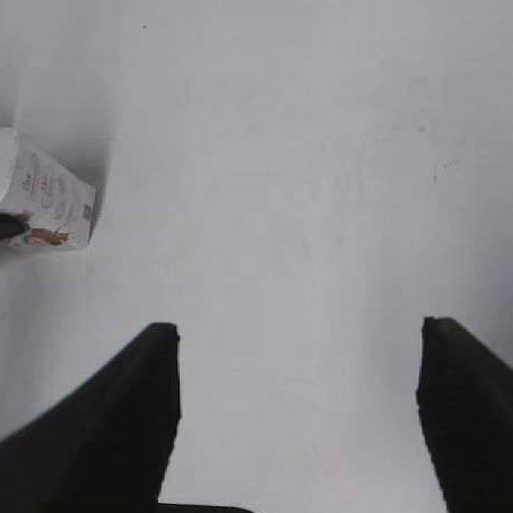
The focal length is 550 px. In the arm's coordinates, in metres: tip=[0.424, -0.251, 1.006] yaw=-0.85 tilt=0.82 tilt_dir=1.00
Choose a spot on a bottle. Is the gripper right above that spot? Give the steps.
Bottle: at (37, 193)
Where the gripper would land: (403, 416)
Gap right in the picture ≈ -0.218 m
Gap up in the picture ≈ 0.141 m
Picture right, in the arm's axes = (cos(yaw), sin(yaw)) = (cos(-0.85), sin(-0.85)) = (0.660, -0.751)
Picture up, in the arm's axes = (-sin(yaw), cos(yaw)) = (0.751, 0.660)
Move = gap right × picture right + gap up × picture up = -0.218 × (0.660, -0.751) + 0.141 × (0.751, 0.660) = (-0.038, 0.257) m
Goal = tip + move = (0.424, -0.251) + (-0.038, 0.257) = (0.386, 0.006) m
Distance to move = √((-0.038)² + 0.257²) = 0.260 m
Lined up (within 0.02 m)? 0.260 ≥ 0.02, so no
